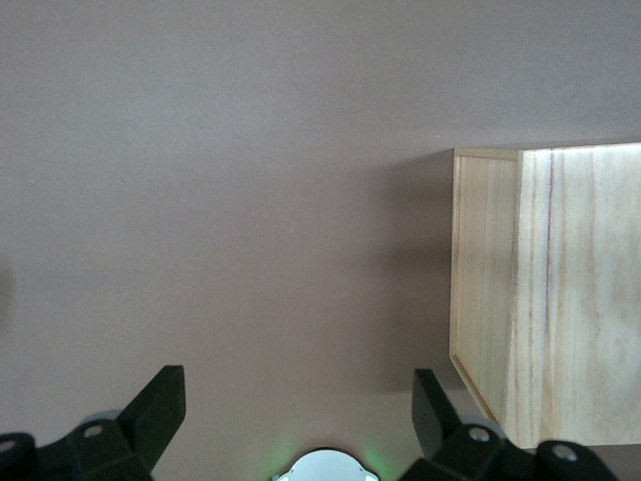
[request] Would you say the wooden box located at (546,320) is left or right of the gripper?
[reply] Right
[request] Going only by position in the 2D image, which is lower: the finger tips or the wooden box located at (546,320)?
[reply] The finger tips
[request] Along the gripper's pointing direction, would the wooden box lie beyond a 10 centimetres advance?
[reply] Yes
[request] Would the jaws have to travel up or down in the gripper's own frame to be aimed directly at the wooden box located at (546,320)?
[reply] Down
